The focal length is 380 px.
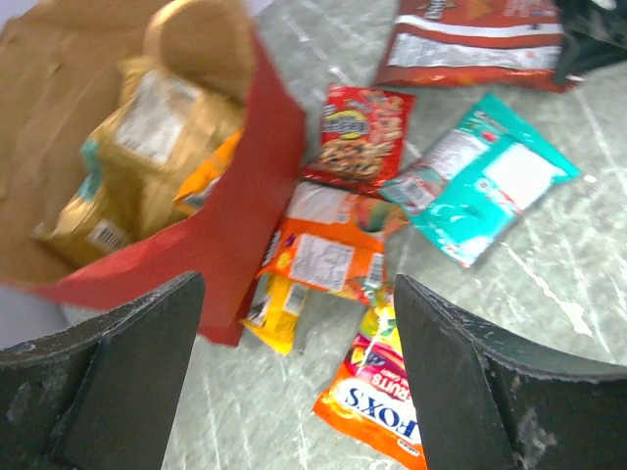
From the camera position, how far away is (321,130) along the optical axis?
1.533 feet

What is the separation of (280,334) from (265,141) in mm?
219

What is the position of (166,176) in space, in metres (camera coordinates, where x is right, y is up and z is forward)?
(-0.167, 0.069, 0.435)

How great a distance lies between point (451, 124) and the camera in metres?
0.466

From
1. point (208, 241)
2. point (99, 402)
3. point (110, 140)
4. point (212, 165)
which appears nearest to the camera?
point (99, 402)

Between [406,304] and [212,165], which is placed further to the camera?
[212,165]

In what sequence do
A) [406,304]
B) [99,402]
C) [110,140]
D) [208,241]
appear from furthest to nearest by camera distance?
1. [110,140]
2. [208,241]
3. [406,304]
4. [99,402]

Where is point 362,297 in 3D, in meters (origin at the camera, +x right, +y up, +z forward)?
(0.053, -0.063, 0.407)

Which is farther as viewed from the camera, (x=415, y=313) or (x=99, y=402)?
(x=415, y=313)

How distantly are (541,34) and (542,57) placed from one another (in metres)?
0.034

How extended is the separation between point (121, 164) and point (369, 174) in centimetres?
27.6

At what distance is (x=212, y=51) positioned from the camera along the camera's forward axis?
404 millimetres

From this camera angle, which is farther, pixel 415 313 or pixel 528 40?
pixel 528 40

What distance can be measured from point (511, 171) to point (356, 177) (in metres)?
0.168

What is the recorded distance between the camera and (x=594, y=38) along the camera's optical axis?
338mm

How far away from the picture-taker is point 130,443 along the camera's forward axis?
0.333 ft

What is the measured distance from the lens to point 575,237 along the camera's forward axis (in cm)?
40.6

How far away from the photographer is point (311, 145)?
19.81 inches

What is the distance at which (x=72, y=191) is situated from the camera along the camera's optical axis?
0.393m

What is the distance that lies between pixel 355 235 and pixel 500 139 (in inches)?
7.62

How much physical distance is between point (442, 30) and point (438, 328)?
18.90 inches

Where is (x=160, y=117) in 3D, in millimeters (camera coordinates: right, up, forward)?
(-165, 130, 413)

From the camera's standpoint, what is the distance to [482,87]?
1.536 ft
